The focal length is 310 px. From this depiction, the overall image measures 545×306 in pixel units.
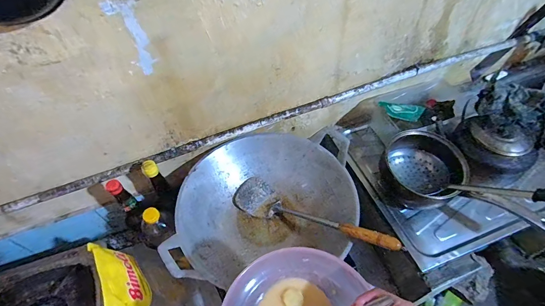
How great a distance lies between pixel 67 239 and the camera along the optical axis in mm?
825

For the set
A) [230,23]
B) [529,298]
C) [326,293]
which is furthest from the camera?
[529,298]

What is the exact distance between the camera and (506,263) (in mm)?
1626

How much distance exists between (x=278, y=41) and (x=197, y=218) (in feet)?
1.404

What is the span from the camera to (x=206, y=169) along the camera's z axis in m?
0.751

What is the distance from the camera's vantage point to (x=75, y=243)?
84.2 cm

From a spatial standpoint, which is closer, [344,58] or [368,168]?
[344,58]

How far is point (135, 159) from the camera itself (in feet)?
2.379

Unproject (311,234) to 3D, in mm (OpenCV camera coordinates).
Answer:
(91, 190, 710)

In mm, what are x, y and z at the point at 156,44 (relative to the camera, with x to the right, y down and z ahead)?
(-212, -199, 561)

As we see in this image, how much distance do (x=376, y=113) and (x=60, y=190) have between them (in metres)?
0.828

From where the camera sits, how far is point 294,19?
623 mm

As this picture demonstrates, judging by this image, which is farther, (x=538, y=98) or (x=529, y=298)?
(x=529, y=298)

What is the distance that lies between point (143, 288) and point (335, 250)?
41.6 cm

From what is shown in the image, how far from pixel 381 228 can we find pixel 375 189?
10.7 cm

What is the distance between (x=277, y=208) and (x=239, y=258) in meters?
0.144

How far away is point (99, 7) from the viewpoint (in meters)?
0.488

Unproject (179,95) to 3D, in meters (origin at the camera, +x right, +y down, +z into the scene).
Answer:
(-0.200, -0.123, 0.655)

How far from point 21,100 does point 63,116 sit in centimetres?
6.8

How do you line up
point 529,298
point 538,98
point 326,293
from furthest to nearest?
1. point 529,298
2. point 538,98
3. point 326,293

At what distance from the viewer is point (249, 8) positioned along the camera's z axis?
57.6 centimetres

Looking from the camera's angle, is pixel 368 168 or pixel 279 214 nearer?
pixel 279 214

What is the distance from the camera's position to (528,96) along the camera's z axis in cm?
71.1
